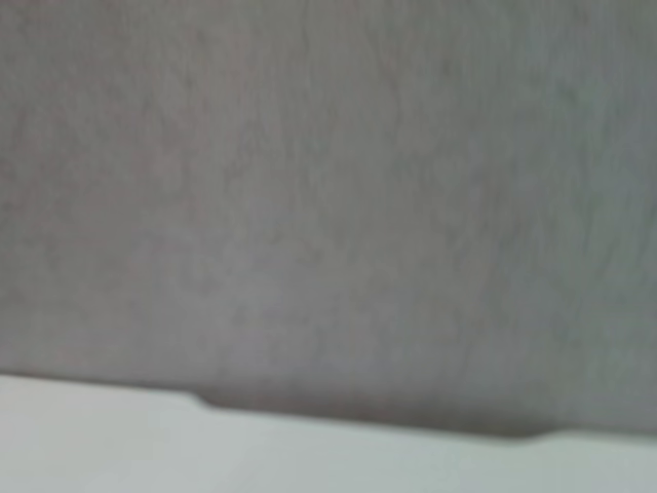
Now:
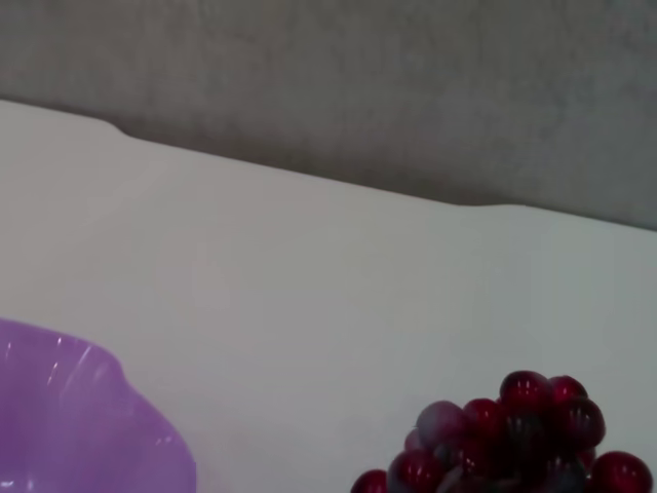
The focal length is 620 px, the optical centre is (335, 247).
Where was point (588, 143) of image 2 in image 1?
[603, 393]
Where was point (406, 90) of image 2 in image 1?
[432, 358]
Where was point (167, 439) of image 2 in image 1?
out of view
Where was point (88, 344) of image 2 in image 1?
out of view
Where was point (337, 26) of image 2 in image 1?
[366, 313]
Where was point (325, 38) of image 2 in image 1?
[358, 322]
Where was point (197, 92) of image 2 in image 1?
[251, 371]
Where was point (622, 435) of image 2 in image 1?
out of view
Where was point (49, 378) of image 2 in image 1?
out of view
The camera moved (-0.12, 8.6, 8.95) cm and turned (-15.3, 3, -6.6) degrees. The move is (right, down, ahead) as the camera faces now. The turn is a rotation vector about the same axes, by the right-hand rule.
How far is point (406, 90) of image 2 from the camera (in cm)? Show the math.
Match in image 1: (432, 358)
Lens distortion: small
Without the rotation = (432, 358) rotated by (15.3, -3, 6.6) degrees = (394, 200)
Disparity in y = 200 − 90 = 110 px
Pixels from centre = 200 − 247 = -47 px
Depth = (focal length × move down − pixels from centre × move ahead) ÷ disparity = (620 × 8.6 − (-47) × 8.95) ÷ 110 = (5332 − (-420.65)) ÷ 110 = 5752.65 ÷ 110 = 52.3 cm
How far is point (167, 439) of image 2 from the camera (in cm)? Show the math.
Match in image 1: out of view, so can't triangulate
Depth ≈ 23.4 cm
